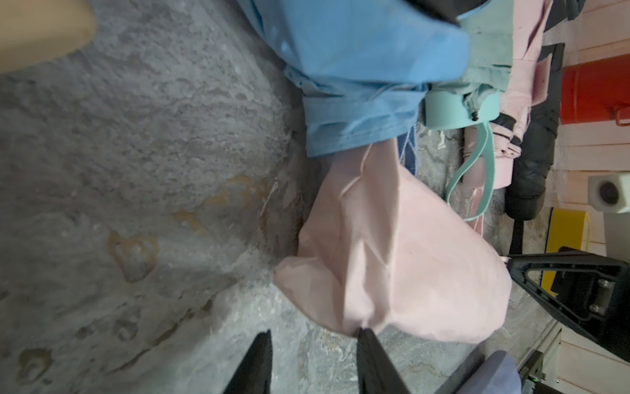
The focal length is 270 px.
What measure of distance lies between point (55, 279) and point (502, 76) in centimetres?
22.5

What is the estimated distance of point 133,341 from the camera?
0.290ft

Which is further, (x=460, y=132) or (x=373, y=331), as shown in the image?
(x=460, y=132)

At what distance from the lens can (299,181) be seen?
123 mm

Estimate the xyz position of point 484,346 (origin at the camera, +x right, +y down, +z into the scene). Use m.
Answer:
(0.178, 0.147, 0.296)

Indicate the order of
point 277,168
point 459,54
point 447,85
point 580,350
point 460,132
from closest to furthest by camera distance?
point 459,54
point 277,168
point 447,85
point 460,132
point 580,350

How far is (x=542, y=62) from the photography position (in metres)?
0.203

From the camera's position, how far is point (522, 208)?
28.8 cm

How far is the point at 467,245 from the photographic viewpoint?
0.466 feet

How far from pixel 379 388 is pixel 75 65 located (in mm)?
112

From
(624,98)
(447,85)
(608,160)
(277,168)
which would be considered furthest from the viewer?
(608,160)

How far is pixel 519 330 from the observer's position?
1.266 ft

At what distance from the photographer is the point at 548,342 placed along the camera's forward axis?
52.0 cm

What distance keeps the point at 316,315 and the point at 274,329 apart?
0.119 feet

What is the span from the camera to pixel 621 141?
535mm

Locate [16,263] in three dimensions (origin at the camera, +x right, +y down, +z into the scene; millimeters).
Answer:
(-76, 16, 70)

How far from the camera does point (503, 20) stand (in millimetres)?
152

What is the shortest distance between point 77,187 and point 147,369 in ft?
0.191

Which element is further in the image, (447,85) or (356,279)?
(447,85)

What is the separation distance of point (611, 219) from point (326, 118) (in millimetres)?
307

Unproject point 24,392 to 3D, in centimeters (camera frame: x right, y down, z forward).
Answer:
(-7.6, 4.8, 7.3)

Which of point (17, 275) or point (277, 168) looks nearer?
point (17, 275)

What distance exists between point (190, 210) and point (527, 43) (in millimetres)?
239
